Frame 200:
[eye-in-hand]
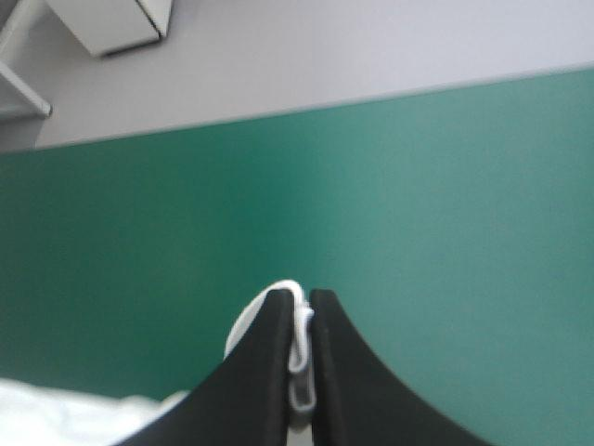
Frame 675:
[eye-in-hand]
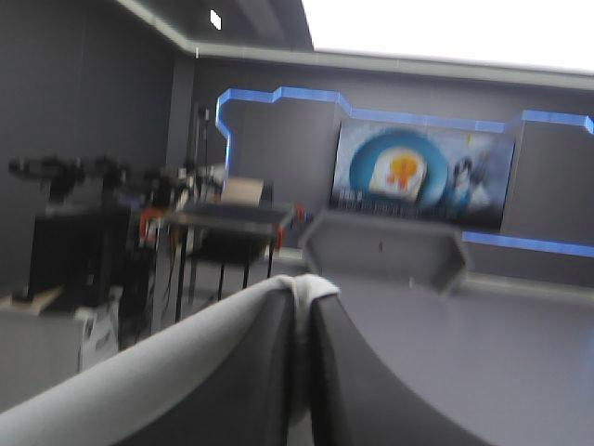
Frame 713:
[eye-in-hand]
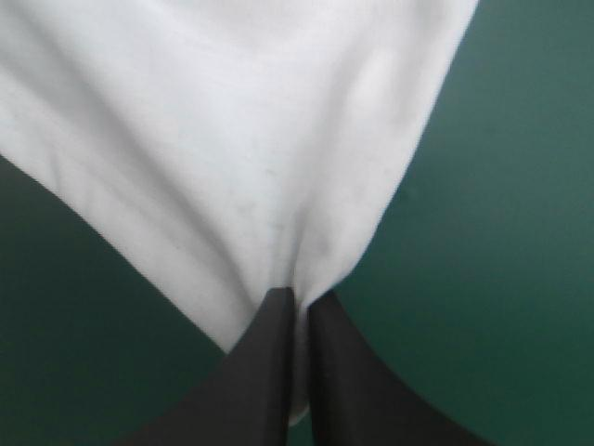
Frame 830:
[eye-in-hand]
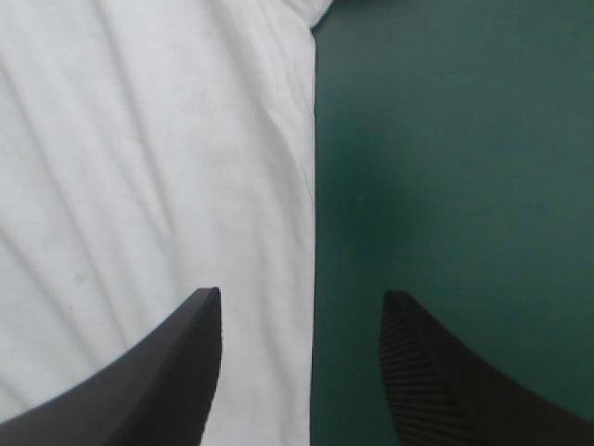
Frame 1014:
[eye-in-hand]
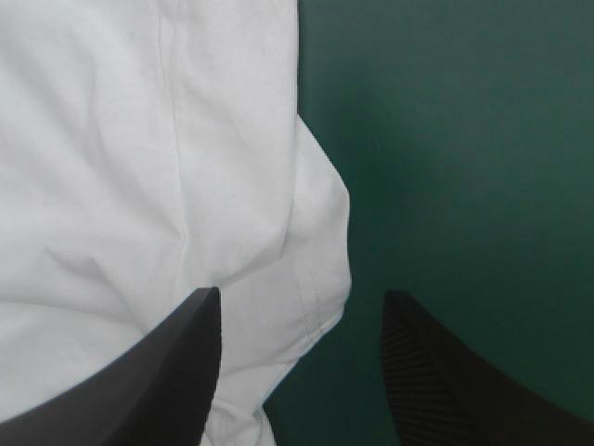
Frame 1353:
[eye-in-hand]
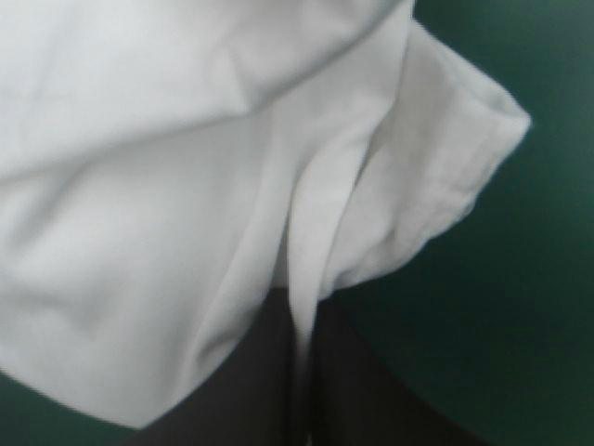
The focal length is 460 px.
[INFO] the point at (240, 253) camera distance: 0.12 meters
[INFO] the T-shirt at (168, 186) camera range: 0.12 meters
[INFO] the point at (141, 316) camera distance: 0.13 meters
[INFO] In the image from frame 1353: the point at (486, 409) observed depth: 0.12 meters
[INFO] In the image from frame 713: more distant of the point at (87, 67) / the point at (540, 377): The point at (540, 377)
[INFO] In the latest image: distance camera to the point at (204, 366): 0.12 meters
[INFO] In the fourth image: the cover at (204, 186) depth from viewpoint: 0.22 meters
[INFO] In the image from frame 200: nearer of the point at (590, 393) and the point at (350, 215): The point at (590, 393)
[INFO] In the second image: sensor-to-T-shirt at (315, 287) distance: 0.12 meters
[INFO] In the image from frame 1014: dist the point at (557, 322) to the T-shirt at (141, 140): 0.22 meters
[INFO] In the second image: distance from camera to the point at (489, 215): 4.34 meters
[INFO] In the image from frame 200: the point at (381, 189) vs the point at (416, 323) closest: The point at (416, 323)
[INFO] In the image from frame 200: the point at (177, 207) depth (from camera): 0.40 meters
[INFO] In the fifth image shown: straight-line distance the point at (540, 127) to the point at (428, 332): 0.15 meters
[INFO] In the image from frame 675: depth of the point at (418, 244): 4.51 meters
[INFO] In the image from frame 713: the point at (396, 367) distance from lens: 0.19 meters
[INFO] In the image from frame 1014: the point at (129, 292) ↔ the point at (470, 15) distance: 0.20 meters
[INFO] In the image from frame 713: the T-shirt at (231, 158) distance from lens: 0.15 meters
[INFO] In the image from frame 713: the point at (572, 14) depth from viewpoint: 0.15 meters
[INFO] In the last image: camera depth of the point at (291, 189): 0.11 meters
